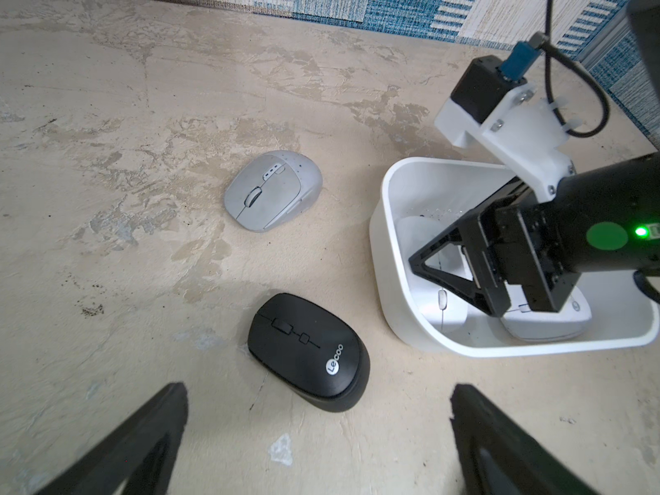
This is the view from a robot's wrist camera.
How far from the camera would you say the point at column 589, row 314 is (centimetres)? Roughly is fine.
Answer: 27
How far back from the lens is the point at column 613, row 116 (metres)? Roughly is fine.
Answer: 0.53
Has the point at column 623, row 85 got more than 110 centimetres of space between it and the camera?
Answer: No
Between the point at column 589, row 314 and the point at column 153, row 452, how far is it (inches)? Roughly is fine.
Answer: 14
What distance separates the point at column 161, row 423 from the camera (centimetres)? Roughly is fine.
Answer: 8
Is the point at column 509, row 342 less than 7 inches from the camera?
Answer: No
